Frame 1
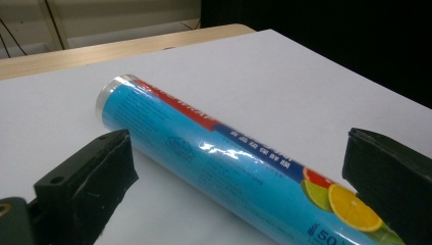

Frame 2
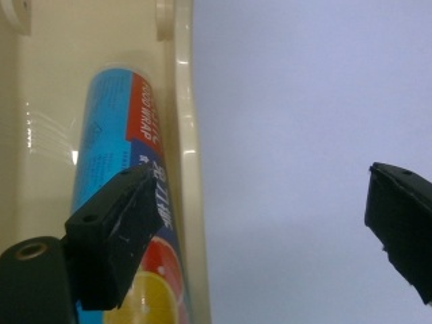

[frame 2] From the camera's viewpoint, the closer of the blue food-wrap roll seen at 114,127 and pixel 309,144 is the blue food-wrap roll seen at 114,127.
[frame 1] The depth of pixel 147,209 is 18 cm.
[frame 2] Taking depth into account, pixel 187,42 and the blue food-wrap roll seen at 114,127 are 7 cm apart.
